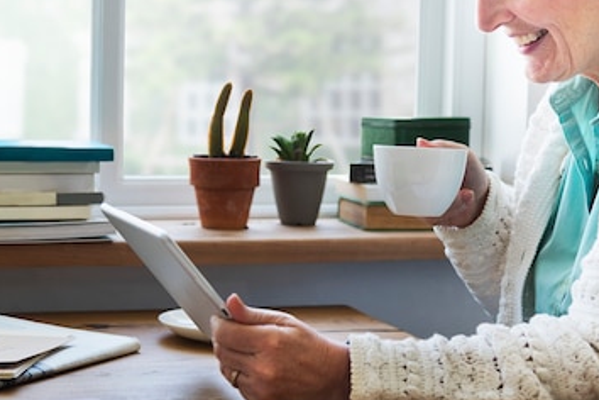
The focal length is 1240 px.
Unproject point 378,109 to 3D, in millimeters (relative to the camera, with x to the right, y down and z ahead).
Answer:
(154, -178, 2430)

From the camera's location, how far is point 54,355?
5.07ft

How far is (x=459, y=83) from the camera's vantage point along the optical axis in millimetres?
2431

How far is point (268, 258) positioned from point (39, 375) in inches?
24.8

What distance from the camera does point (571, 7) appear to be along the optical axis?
156 cm

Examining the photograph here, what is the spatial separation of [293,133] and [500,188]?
580mm

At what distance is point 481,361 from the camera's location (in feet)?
4.29

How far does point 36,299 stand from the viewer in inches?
82.1

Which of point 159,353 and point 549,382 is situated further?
point 159,353

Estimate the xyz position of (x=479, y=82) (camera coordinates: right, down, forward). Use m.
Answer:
(0.35, -0.23, 2.44)

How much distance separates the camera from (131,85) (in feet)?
7.42

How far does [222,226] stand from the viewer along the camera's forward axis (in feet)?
6.89

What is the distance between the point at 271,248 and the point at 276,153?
10.1 inches

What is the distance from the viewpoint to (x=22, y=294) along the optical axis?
6.81 feet

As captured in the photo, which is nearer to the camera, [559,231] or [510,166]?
[559,231]

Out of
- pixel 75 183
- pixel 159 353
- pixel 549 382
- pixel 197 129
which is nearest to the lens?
pixel 549 382

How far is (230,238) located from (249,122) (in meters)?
0.26

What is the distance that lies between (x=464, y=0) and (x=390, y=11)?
15 centimetres

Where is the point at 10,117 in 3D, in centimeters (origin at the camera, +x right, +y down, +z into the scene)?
(-51, -15, 220)

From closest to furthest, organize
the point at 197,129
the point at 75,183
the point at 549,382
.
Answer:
1. the point at 549,382
2. the point at 75,183
3. the point at 197,129

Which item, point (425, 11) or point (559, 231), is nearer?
point (559, 231)

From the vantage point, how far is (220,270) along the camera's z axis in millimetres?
2159

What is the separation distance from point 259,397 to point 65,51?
108 centimetres
